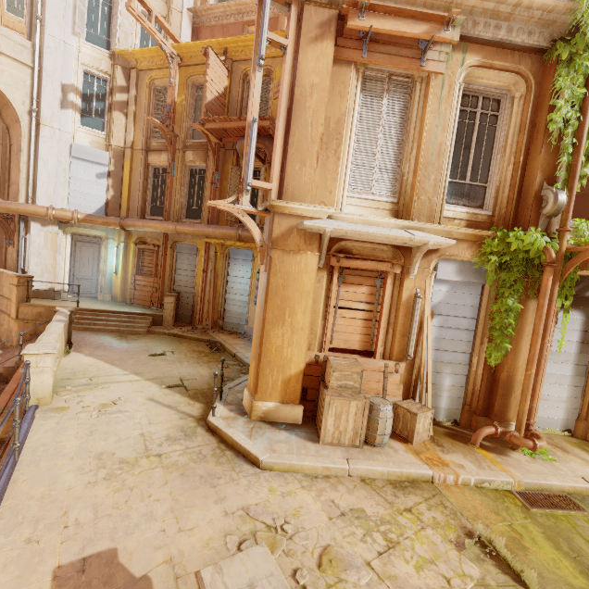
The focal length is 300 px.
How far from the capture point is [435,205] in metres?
6.48

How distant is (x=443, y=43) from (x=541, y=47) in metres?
2.06

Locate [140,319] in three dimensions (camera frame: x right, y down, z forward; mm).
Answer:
(-6908, 1090, 13283)

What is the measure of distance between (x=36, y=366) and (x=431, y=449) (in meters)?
8.12

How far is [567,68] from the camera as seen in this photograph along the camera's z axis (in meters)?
5.91

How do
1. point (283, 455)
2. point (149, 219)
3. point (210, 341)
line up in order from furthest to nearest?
point (149, 219) > point (210, 341) > point (283, 455)

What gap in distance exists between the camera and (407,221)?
6.28 metres

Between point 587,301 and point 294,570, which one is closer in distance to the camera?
point 294,570

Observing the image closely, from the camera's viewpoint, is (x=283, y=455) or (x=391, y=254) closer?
(x=283, y=455)

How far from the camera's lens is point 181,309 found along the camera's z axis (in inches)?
591

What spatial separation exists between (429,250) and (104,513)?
7131mm

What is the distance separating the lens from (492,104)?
22.3 feet

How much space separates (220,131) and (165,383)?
34.6ft

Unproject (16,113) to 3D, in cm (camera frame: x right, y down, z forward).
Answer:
(-1223, -797, 1303)

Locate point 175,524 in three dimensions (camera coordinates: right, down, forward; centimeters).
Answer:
(-151, 293, 377)

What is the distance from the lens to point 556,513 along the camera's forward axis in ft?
15.6

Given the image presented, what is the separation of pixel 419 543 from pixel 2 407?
8.92 m

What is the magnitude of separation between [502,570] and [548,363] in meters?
5.26

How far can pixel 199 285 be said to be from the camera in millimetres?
14376

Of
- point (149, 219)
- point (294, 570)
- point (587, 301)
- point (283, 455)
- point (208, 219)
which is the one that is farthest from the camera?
point (149, 219)

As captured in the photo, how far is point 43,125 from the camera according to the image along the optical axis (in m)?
13.4

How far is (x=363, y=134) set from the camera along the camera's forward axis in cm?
655

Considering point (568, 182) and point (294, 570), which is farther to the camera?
point (568, 182)
